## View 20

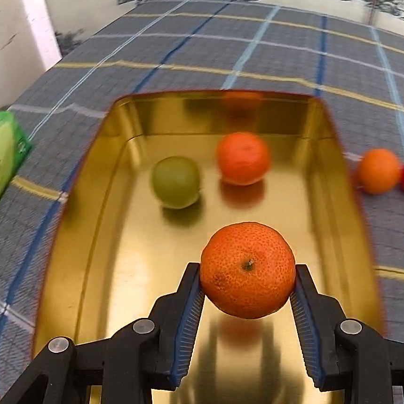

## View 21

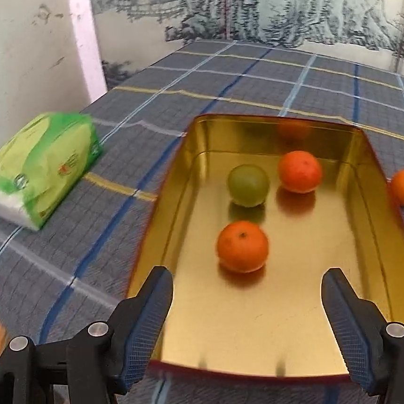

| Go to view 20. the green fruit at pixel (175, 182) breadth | 4 cm |
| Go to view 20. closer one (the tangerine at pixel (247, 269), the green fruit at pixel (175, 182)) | the tangerine |
